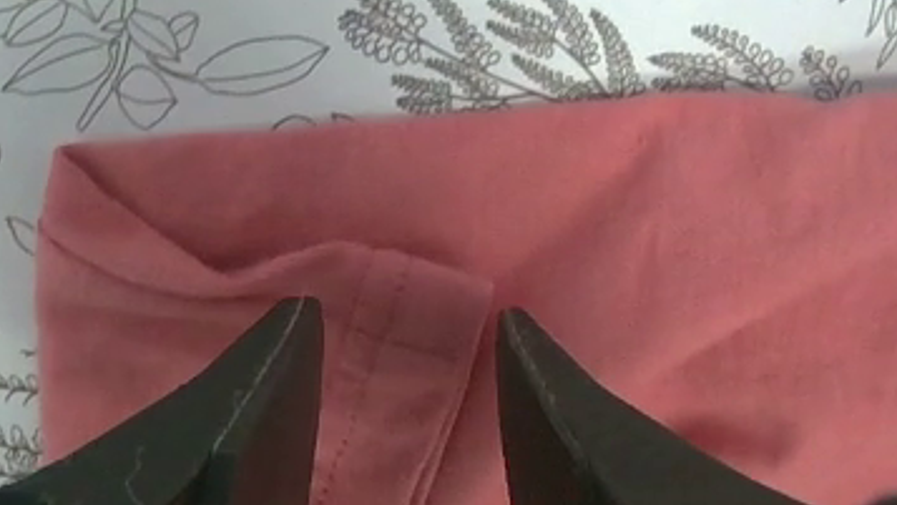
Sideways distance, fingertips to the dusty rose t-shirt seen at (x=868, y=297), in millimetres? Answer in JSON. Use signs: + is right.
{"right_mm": 78}
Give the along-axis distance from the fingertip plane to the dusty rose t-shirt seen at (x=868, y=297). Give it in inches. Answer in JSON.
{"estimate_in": 0.5}
